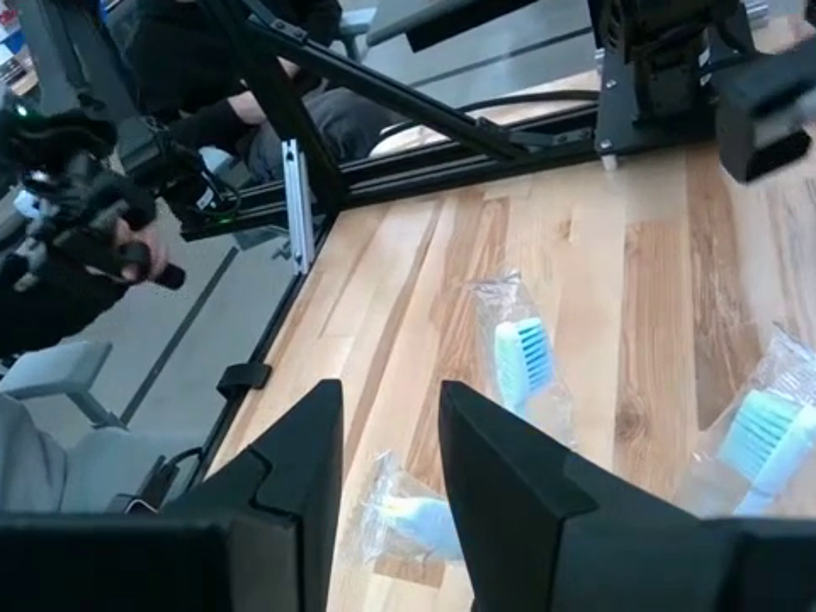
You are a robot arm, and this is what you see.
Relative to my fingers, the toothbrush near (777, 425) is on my right.
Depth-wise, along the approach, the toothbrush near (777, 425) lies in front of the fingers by 17 mm.
